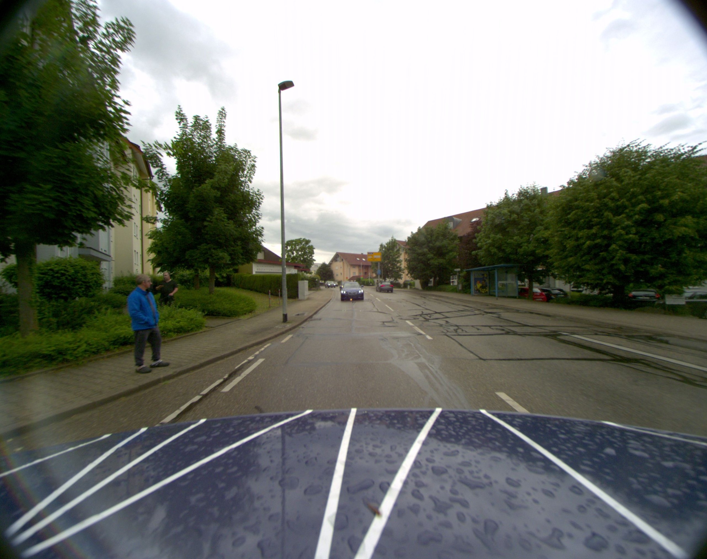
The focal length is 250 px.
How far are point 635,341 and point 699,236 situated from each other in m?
5.69

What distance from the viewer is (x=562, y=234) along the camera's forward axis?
41.6 feet

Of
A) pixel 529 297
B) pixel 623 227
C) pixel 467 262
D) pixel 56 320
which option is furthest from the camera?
pixel 467 262

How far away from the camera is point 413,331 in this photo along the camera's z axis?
875cm

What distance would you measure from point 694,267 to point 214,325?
58.8 feet

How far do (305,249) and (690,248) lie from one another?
4743 centimetres

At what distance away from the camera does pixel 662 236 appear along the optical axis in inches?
381

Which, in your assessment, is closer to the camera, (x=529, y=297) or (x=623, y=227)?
(x=623, y=227)

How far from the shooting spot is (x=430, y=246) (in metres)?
32.2

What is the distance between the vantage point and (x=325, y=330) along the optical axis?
8.49 metres

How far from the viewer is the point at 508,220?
1712cm

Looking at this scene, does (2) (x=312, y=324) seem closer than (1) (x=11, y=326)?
No

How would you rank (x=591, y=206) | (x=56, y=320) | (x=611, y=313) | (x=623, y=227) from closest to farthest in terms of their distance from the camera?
(x=56, y=320) → (x=623, y=227) → (x=591, y=206) → (x=611, y=313)

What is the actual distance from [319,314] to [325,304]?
176 inches

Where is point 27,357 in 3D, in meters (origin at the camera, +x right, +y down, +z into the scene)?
(-5.63, 1.35, 4.33)

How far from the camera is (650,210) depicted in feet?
33.6

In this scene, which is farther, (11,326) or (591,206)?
(591,206)

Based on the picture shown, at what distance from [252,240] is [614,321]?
612 inches

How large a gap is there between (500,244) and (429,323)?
418 inches

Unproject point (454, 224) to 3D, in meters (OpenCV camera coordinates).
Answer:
(15.55, -8.48, 38.64)

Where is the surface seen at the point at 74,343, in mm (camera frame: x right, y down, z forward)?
(-5776, 1324, 5207)

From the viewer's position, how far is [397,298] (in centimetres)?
2567

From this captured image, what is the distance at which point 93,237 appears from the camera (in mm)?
5359
